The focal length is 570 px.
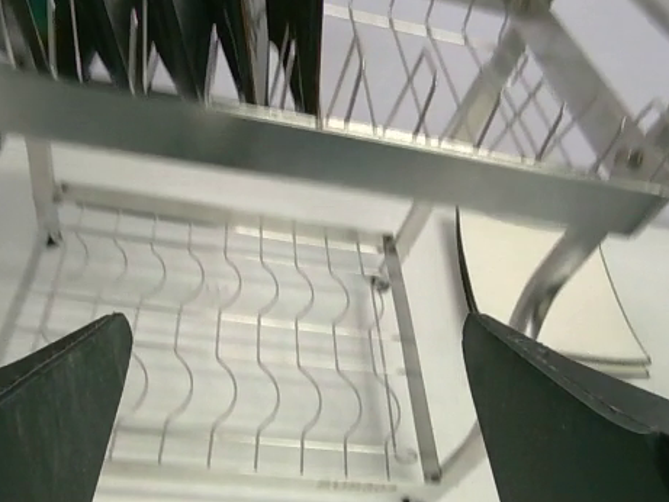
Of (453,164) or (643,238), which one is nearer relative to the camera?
(453,164)

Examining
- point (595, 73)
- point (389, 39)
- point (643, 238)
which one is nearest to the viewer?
point (595, 73)

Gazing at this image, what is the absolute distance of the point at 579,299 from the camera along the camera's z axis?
0.736 meters

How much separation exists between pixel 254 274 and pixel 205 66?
0.431m

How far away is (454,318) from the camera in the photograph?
68.6cm

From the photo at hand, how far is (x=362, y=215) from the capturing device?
0.765m

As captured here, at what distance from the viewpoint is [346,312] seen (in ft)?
2.125

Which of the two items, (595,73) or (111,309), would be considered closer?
(595,73)

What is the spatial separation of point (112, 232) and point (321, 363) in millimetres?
277

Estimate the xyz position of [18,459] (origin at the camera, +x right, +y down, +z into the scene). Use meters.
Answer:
(-0.051, 0.034, 0.088)

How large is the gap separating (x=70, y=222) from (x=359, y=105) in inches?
15.30

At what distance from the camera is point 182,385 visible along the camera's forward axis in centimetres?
53.7

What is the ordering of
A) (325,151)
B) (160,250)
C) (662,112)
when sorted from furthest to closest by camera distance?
(160,250), (662,112), (325,151)

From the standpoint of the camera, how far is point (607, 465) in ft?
0.268

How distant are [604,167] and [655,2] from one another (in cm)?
9.1

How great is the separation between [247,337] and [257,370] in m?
0.040

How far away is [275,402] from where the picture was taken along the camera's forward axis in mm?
550

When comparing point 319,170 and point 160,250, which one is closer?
point 319,170

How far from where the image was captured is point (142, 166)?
71.5 cm

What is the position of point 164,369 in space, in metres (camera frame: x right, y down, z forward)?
(-0.165, 0.115, 0.543)

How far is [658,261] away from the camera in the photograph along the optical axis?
0.878m

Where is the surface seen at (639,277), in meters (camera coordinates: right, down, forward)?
(0.436, 0.039, 0.838)

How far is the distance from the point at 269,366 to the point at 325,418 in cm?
7.7
